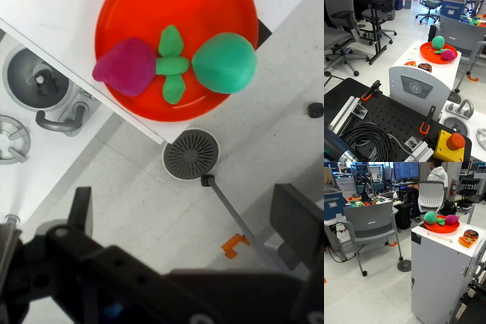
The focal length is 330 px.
Which is further off, the spot at pixel column 100, row 22 or the spot at pixel column 117, row 250?

The spot at pixel column 100, row 22

What's the z-distance of the magenta toy at column 126, row 67 from the camera?

Approx. 35.1 cm

Taking depth into account, what's the distance between the magenta toy at column 126, row 67 and the spot at pixel column 251, row 254?

Approx. 149.0 cm

Guess how far the spot at pixel column 118, row 281 is from the lens.

Approx. 8.3 cm

